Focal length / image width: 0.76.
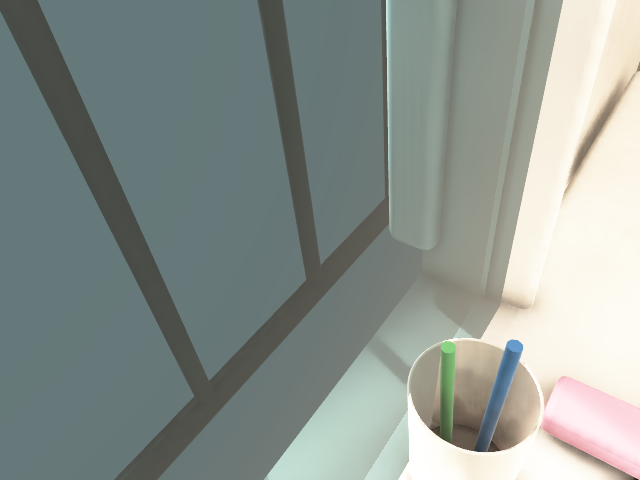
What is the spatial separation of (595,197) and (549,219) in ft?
0.904

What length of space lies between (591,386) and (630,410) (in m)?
0.051

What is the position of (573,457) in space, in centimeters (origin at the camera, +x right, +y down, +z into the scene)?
(22.2, 19.0, 43.3)

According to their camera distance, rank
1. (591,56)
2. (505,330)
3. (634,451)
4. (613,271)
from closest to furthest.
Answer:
(591,56)
(634,451)
(505,330)
(613,271)

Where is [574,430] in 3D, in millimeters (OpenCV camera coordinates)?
(218, 163, 425)

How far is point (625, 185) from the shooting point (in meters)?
0.702

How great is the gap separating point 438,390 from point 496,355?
0.217ft

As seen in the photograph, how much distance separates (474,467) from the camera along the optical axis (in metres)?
0.328

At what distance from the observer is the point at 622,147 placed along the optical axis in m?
0.771

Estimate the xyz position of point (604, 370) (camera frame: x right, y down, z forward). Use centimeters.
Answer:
(28.2, 13.0, 49.2)

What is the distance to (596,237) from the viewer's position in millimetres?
631

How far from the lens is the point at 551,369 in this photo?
0.499 metres

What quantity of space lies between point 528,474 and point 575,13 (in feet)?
1.218

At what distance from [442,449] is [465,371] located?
0.091m

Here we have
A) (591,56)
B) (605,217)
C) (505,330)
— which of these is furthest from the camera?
(605,217)

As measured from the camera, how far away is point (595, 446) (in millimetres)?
418

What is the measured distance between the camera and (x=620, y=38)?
773 mm

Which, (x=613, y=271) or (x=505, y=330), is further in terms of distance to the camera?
(x=613, y=271)

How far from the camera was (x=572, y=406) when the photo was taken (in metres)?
0.439

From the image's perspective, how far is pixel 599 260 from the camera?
0.601 meters

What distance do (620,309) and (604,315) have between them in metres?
0.021

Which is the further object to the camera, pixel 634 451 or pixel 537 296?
pixel 537 296
